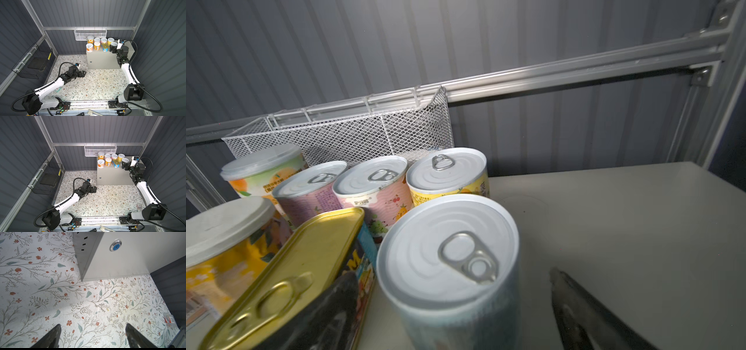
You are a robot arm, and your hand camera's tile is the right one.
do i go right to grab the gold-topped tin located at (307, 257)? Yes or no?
no
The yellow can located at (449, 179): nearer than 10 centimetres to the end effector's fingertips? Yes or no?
yes
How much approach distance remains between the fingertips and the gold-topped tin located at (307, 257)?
3.4 centimetres from the fingertips.
